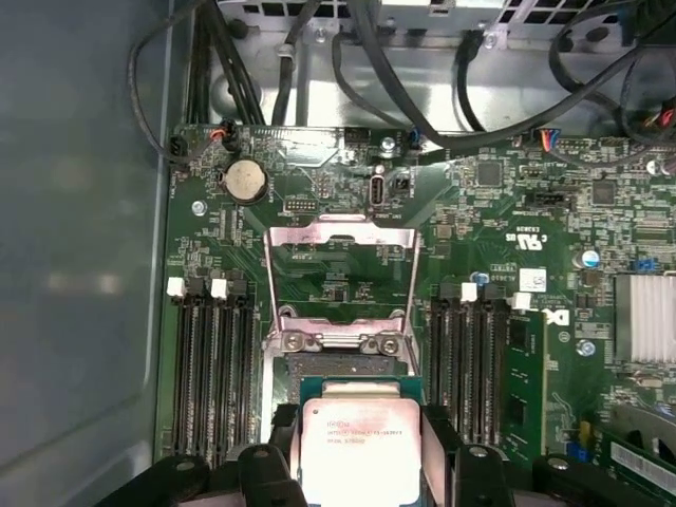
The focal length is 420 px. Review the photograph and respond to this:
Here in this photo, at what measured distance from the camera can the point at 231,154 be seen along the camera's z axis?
21.4 cm

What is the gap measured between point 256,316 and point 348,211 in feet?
0.227

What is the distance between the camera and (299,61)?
0.758ft

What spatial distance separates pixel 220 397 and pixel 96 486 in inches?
2.35

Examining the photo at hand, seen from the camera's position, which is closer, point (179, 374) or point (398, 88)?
point (398, 88)

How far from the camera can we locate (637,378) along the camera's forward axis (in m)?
0.203

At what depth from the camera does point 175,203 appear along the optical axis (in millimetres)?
212

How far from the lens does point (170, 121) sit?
21.4cm

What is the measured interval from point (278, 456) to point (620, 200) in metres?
0.206

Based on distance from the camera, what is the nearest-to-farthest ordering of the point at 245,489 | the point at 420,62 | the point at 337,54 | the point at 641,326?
the point at 245,489, the point at 337,54, the point at 641,326, the point at 420,62

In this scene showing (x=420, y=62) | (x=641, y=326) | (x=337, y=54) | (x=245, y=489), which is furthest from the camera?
(x=420, y=62)

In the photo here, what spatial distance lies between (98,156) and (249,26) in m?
0.128

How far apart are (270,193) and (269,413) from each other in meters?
0.108

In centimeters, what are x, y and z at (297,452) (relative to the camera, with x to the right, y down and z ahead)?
(-1.3, 6.4, 13.8)

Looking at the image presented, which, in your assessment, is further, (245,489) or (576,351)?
(576,351)

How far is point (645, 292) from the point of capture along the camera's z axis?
19.7 cm

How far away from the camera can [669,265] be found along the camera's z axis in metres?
0.207

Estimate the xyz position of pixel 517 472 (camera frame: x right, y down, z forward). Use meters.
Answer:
(0.048, 0.057, 0.110)

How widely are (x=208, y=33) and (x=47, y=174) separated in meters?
0.146

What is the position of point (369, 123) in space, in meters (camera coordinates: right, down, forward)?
(0.018, -0.073, 0.227)

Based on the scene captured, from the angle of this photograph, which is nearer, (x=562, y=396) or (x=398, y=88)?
(x=398, y=88)

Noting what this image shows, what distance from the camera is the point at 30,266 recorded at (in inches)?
4.71

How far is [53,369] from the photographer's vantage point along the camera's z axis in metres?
0.134
